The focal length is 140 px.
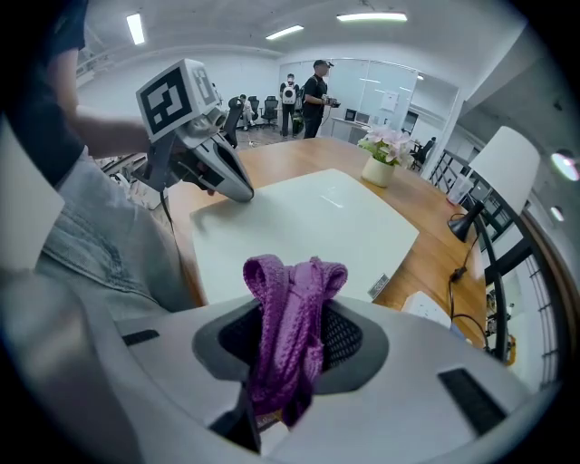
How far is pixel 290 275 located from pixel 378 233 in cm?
16.5

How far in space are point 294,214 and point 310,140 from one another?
0.715 meters

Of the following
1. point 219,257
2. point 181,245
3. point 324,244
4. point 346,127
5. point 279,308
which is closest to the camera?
point 279,308

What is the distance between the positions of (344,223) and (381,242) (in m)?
0.061

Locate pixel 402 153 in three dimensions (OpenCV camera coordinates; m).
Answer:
(0.303, -0.203, 0.287)

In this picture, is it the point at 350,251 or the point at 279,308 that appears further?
the point at 350,251

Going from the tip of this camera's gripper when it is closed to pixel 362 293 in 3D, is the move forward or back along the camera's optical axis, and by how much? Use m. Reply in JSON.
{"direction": "forward", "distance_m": 0.023}

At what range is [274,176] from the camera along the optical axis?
392 millimetres

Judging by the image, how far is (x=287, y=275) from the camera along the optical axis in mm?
90

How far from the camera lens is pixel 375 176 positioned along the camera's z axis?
1.302 ft

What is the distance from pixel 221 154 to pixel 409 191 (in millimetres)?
601

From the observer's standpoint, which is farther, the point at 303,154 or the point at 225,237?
the point at 303,154

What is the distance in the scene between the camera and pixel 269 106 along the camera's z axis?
3.791m

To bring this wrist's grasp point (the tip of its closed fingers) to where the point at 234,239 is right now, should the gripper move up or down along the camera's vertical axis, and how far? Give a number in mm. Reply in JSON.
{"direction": "up", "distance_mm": 37}

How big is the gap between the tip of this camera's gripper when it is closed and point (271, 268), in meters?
0.032

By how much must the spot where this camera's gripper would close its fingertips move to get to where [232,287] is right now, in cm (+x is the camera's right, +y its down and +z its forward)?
(-5.4, 0.9, 2.0)

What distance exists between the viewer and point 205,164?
0.135m

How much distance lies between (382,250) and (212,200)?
359mm

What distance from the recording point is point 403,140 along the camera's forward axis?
259 mm

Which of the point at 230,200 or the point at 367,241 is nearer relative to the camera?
the point at 367,241

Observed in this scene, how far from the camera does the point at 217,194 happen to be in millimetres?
319

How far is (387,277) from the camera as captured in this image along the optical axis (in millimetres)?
142

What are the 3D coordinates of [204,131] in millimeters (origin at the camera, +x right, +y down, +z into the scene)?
(-106, -115, 128)

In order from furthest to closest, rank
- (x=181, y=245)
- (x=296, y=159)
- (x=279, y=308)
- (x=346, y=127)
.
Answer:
(x=346, y=127), (x=296, y=159), (x=181, y=245), (x=279, y=308)

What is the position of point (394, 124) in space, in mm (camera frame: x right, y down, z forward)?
(2462, -2477, 2357)

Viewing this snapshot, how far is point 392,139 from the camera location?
28.1cm
